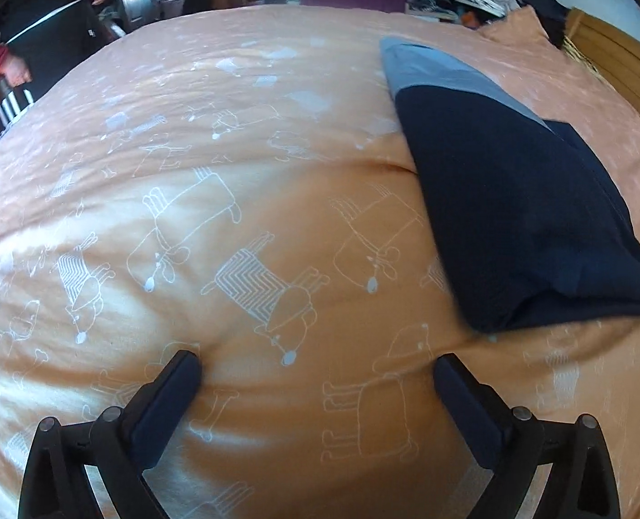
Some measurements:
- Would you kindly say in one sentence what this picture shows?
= It shows a robot gripper's view of an orange animal-print cloth with a folded navy fabric item lying on top.
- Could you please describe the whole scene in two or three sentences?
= A soft orange cloth printed with white outline drawings of animals fills most of the view. A dark navy piece of fabric with a lighter blue-grey band lies on it at the right. Two black gripper jaws reach in from the bottom edge, and part of a person's hand shows at the upper left.
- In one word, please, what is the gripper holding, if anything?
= Nothing
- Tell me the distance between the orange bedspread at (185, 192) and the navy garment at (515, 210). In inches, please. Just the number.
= 6.9
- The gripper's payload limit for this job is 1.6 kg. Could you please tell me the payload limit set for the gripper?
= The payload limit is 1.6 kg.
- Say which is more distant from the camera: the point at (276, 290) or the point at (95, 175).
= point at (95, 175)
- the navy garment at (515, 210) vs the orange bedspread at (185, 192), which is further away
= orange bedspread
